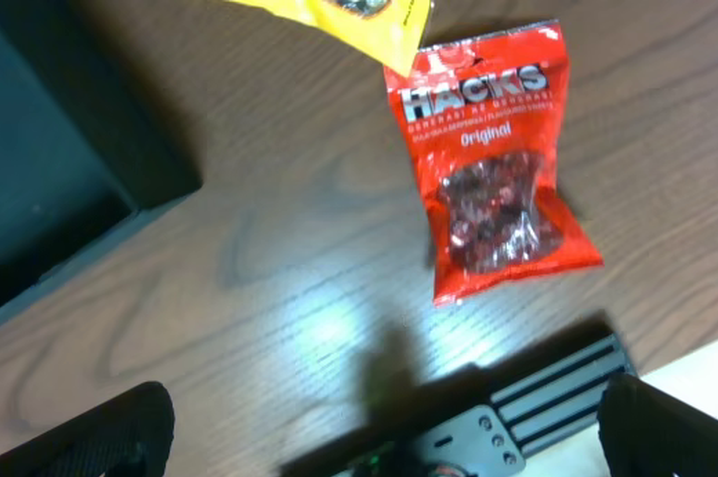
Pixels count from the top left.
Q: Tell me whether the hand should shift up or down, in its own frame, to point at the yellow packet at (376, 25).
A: It's up in the gripper's frame.
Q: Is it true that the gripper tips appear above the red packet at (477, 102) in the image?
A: No.
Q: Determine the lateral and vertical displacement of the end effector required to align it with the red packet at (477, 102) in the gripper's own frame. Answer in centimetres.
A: Move 5.7 cm right and 3.8 cm up.
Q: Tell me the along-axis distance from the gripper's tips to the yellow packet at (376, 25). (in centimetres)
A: 21.4 cm more.
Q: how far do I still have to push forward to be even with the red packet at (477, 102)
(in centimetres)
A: 21.0 cm forward.
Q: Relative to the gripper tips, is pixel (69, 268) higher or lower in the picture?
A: In the picture, pixel (69, 268) appears higher than the gripper tips.
